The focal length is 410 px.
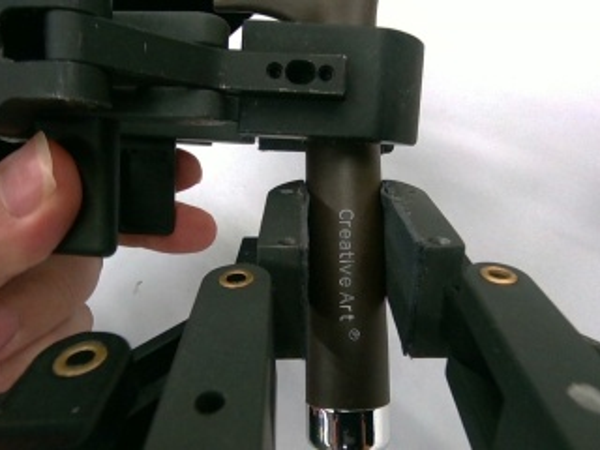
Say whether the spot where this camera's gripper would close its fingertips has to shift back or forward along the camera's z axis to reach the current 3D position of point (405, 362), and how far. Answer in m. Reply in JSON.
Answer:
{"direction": "forward", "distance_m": 0.046}

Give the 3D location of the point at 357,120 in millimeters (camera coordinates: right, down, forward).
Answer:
(11, -20, 78)

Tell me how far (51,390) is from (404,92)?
0.077 m

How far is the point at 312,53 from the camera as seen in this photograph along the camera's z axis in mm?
78

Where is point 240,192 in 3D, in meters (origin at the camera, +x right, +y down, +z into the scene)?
(-0.035, -0.020, 0.247)

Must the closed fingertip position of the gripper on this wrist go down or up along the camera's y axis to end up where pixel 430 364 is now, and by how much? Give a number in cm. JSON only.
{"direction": "down", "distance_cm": 4.7}

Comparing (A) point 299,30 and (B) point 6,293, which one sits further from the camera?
(B) point 6,293

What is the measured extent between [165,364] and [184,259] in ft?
0.549

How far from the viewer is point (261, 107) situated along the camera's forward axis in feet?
0.272

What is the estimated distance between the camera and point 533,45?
221 millimetres

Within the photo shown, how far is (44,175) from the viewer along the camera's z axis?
88mm

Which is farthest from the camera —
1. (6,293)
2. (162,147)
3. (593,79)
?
(593,79)

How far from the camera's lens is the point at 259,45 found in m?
0.079

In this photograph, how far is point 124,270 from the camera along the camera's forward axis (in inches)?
9.79

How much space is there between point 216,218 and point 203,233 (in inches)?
3.33

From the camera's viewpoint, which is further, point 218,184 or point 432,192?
point 218,184

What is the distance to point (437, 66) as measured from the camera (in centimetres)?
24.2

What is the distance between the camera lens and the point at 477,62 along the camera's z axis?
9.05 inches

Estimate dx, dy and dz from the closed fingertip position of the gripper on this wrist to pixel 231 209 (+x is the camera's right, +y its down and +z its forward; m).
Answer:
(-0.053, -0.016, 0.131)

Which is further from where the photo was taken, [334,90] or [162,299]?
[162,299]

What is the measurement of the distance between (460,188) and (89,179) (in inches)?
6.14

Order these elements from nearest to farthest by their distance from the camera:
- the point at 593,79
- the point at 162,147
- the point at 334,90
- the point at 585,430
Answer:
the point at 585,430
the point at 334,90
the point at 162,147
the point at 593,79

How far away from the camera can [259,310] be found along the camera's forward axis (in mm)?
63

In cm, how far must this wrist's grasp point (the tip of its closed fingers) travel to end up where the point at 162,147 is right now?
7.5

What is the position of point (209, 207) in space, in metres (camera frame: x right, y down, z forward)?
(-0.055, -0.011, 0.251)

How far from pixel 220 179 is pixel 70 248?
0.165 m
